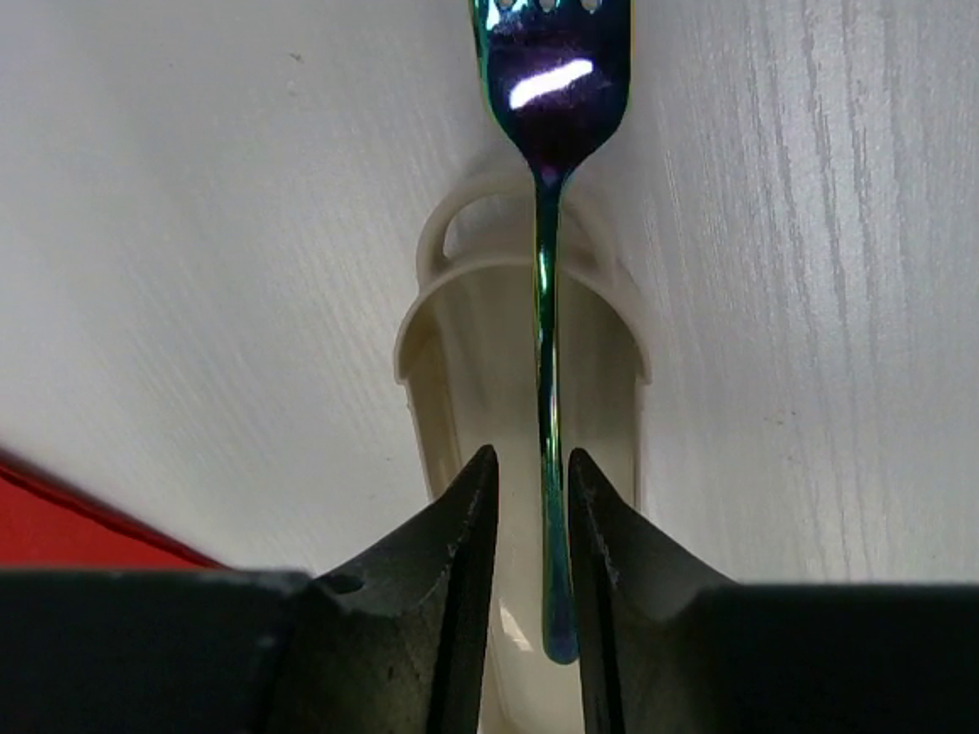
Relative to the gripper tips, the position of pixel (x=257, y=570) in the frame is lower.
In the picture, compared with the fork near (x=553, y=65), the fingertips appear lower.
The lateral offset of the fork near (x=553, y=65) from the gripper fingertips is 0.4 centimeters right.
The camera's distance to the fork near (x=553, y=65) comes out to 10.5 centimeters.
